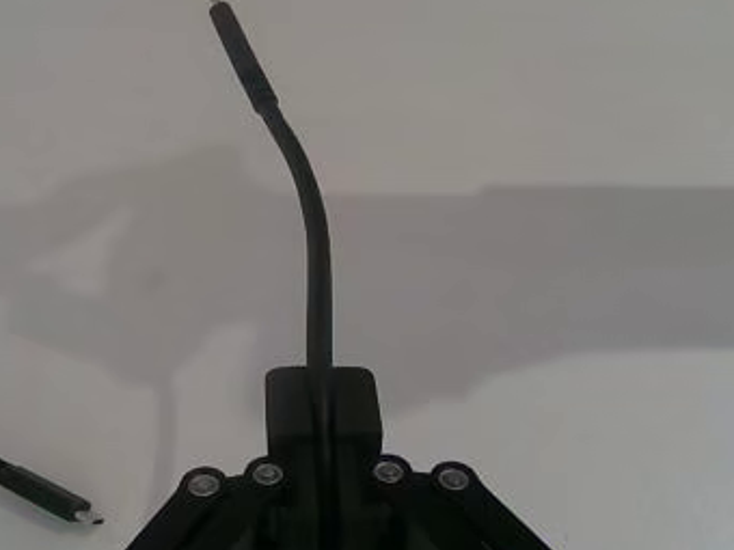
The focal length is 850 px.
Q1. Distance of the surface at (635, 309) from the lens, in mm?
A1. 308

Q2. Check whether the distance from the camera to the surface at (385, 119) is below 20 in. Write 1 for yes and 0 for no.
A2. 1

